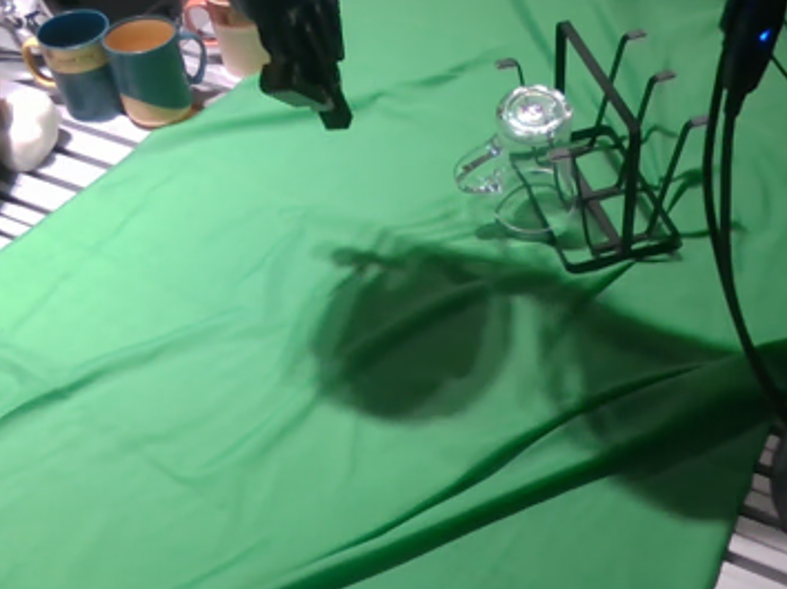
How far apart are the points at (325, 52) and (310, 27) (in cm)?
4.2
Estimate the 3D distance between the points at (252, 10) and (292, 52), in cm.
4.2
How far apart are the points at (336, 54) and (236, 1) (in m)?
0.111
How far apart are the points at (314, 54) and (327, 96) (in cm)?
4.7
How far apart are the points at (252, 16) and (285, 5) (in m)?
0.027
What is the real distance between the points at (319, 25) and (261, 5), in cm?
6.7
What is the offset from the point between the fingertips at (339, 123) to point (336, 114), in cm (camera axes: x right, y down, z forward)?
0.1, -0.3, -2.1
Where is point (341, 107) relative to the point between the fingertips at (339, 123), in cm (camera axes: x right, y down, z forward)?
0.4, -0.8, -2.1
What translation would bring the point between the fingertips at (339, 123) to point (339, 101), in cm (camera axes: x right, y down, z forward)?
0.3, -1.3, -2.5
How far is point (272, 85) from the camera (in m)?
0.748
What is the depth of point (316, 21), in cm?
78.1
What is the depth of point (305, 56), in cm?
77.2
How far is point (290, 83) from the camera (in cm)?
74.6
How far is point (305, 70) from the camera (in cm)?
78.8
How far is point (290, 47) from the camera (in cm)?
75.1
